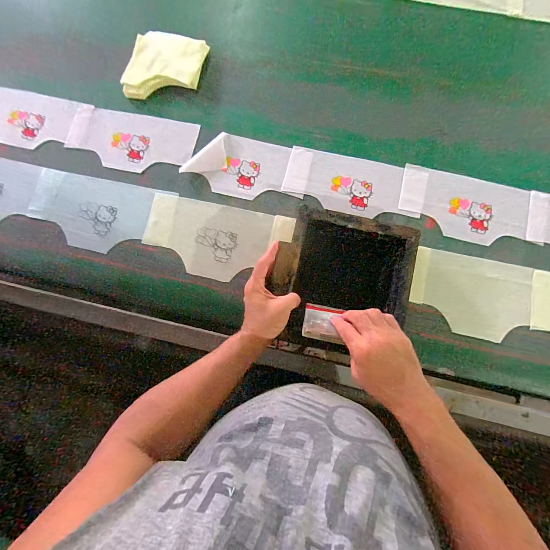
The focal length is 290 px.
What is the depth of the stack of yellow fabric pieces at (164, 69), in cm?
64.1
